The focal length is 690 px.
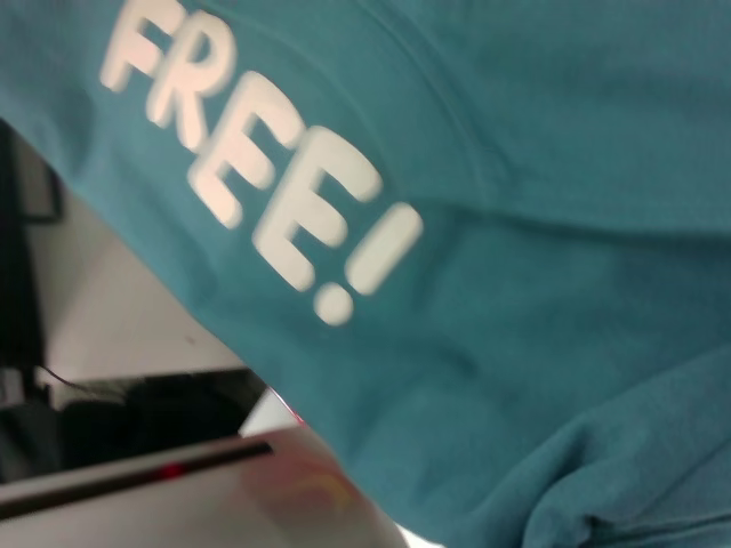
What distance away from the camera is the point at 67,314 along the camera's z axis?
1.778 feet

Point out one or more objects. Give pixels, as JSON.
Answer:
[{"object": "shirt", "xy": [547, 138]}, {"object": "red light", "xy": [171, 470]}]
